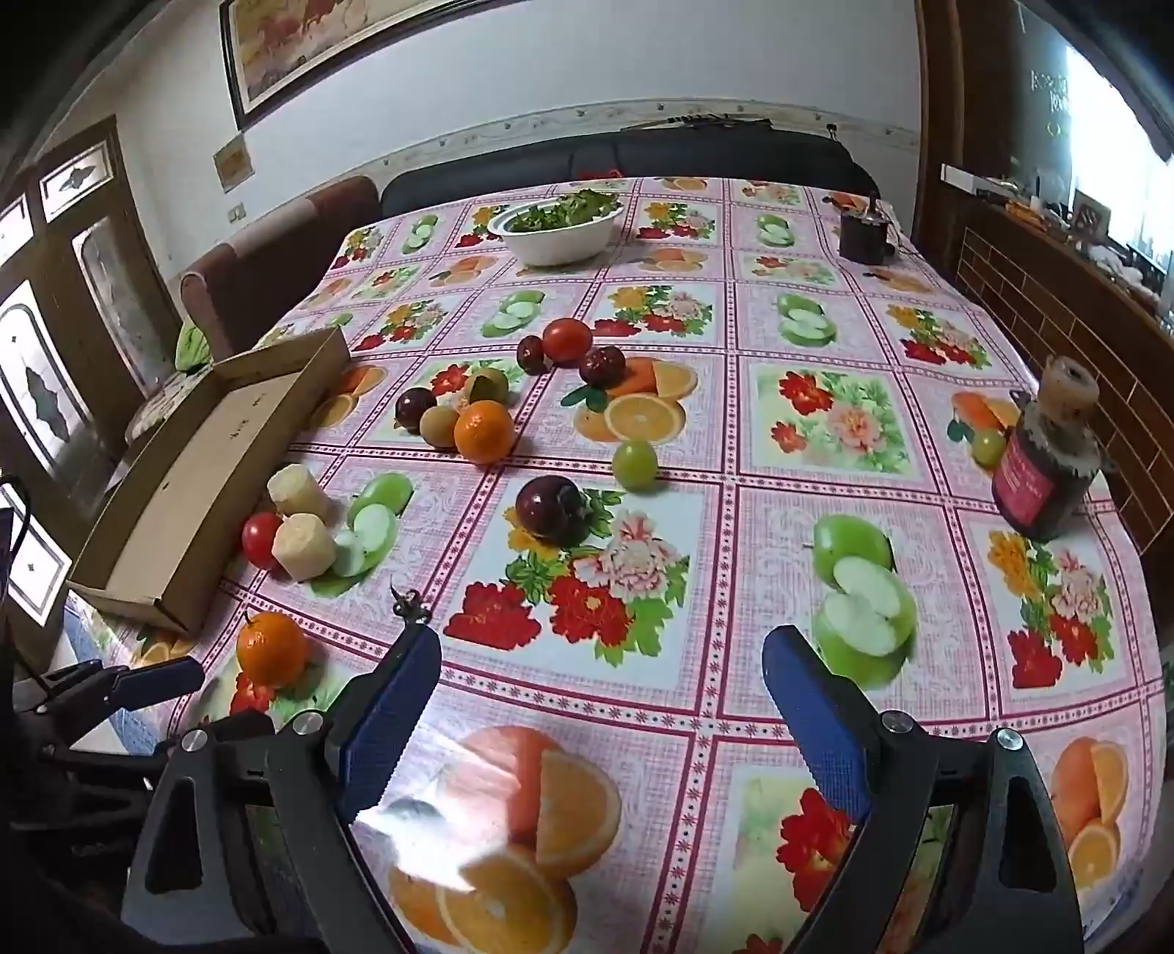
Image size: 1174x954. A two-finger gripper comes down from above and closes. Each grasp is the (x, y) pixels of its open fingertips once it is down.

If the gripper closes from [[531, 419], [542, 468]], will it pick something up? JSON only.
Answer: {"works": false, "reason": "slips"}

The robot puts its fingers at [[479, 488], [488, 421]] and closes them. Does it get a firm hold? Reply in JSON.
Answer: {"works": true}

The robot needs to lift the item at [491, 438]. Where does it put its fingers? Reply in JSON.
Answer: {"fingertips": [[449, 477], [528, 425]]}

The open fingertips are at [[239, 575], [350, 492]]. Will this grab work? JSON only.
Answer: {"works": true}

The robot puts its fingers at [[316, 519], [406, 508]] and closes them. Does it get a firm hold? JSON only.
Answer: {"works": false, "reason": "finger_hits_object"}

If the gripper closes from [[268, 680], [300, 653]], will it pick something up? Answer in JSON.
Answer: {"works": false, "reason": "too_narrow"}

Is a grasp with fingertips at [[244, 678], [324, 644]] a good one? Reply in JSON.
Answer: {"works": true}

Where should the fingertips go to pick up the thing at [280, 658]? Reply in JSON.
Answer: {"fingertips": [[254, 709], [314, 611]]}

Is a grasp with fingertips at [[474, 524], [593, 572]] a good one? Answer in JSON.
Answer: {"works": false, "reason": "slips"}

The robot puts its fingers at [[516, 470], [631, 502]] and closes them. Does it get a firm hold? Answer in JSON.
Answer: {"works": false, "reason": "slips"}

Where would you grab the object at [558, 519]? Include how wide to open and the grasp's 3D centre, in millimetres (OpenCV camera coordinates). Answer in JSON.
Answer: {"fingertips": [[497, 531], [605, 500]], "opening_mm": 52, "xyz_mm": [-22, 5, 206]}

